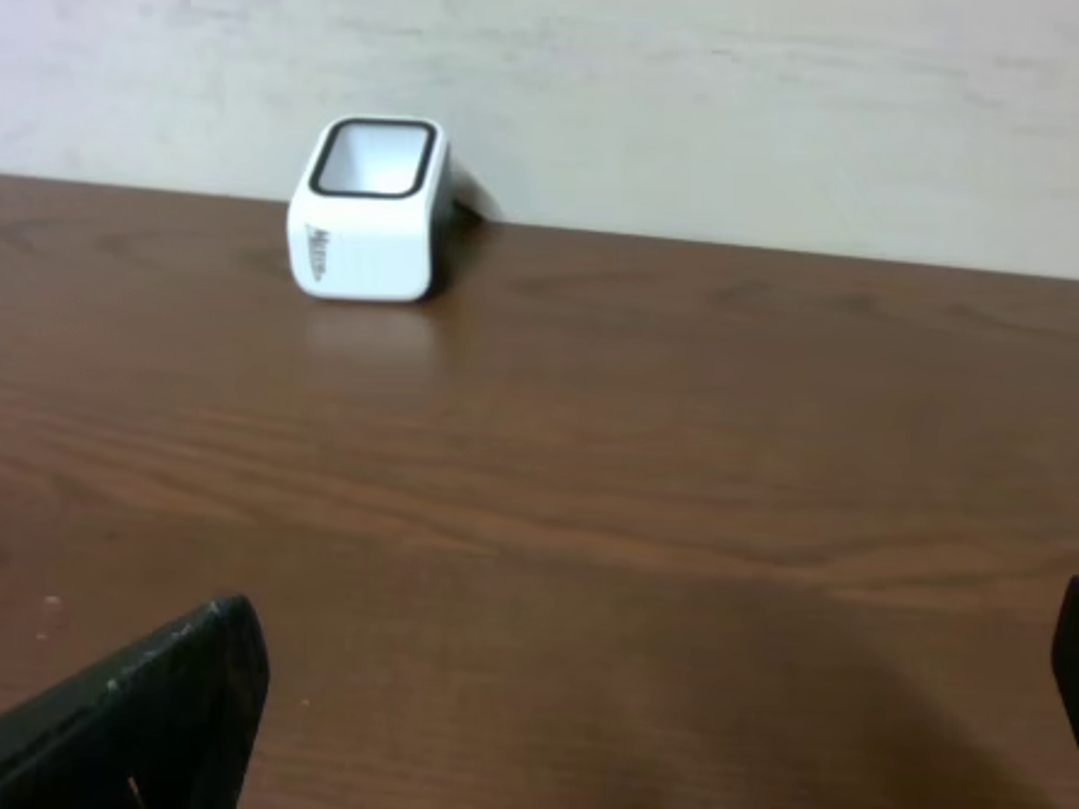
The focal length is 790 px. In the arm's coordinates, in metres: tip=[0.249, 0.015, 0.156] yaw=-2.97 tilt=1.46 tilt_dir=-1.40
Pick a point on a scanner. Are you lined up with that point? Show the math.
Scanner: at (377, 213)
Spot straight below the gripper: below the image
Offset right in the image ≈ -0.163 m
Offset up in the image ≈ 0.393 m
Image right, in the arm's axes = (cos(yaw), sin(yaw)) = (cos(-2.97), sin(-2.97)) = (-0.985, -0.171)
Image up, in the arm's axes = (-sin(yaw), cos(yaw)) = (0.171, -0.985)
Move = offset right × image right + offset up × image up = -0.163 × (-0.985, -0.171) + 0.393 × (0.171, -0.985) = (0.228, -0.359) m
Target = tip + move = (0.249, 0.015) + (0.228, -0.359) = (0.477, -0.344) m
Length of the move = √(0.228² + (-0.359)²) = 0.425 m
Lined up (within 0.02 m)? 0.425 ≥ 0.02, so no
